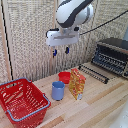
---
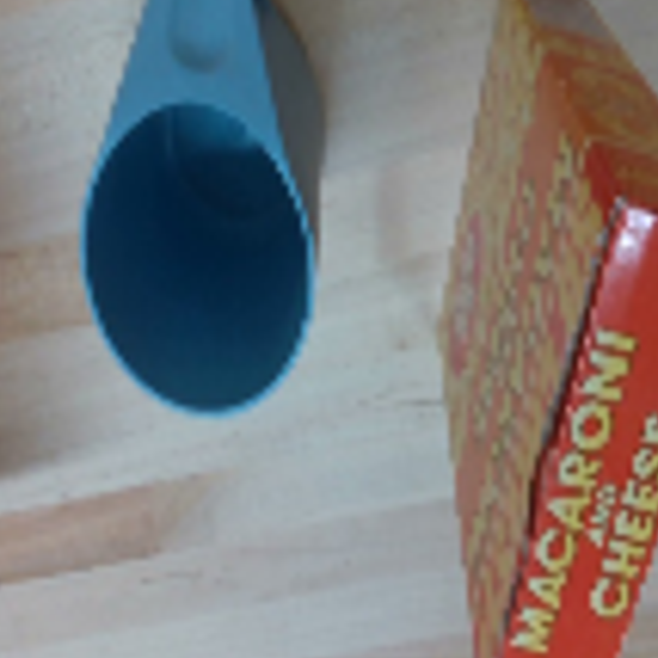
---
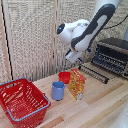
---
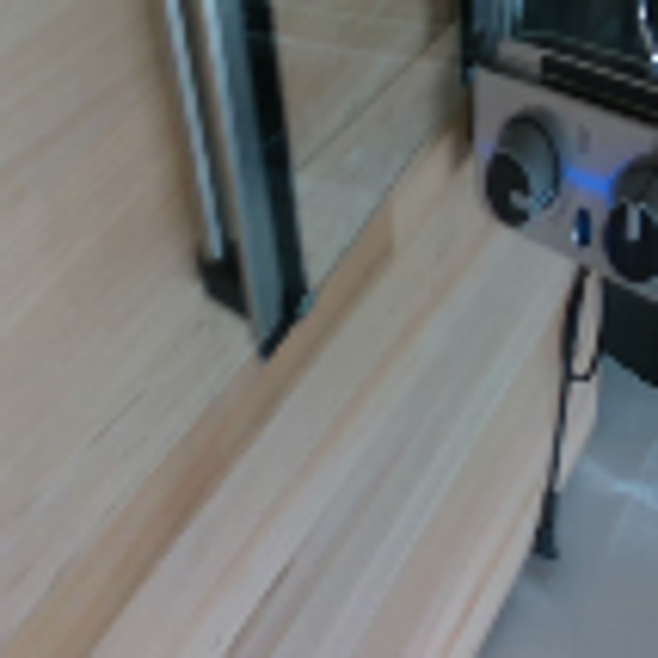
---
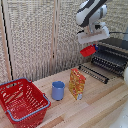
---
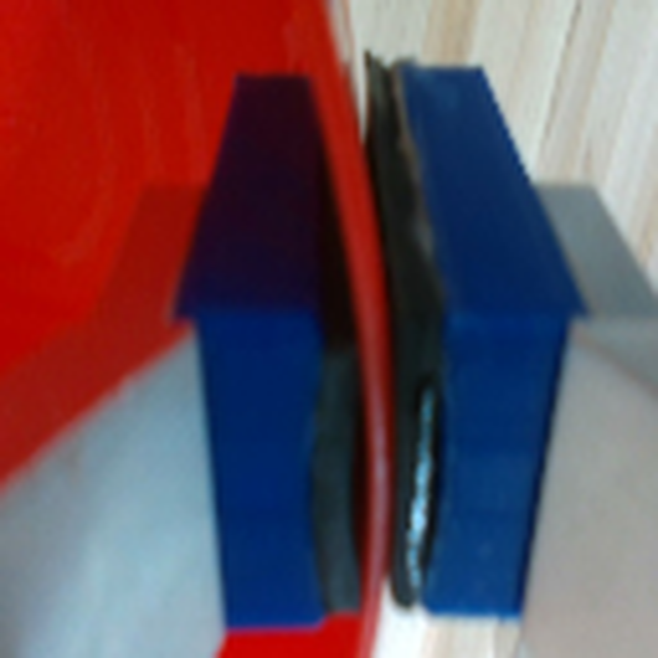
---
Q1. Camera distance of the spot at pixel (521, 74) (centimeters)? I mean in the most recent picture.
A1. The camera is 36.4 centimeters from the spot at pixel (521, 74).

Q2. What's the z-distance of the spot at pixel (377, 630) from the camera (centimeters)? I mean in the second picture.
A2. Looks like 42.9 centimeters.

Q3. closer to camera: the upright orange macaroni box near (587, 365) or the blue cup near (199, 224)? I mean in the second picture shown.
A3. The nearer one is the upright orange macaroni box.

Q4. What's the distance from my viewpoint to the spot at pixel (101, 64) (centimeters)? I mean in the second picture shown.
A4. The spot at pixel (101, 64) sits about 32.2 centimeters away.

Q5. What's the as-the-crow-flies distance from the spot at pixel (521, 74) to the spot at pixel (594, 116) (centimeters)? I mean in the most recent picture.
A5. It comes to 6.4 centimeters.

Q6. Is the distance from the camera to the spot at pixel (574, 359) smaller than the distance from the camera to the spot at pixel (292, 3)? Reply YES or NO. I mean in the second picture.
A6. YES

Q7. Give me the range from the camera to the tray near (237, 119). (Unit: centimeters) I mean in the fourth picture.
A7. Depth: 25.9 centimeters.

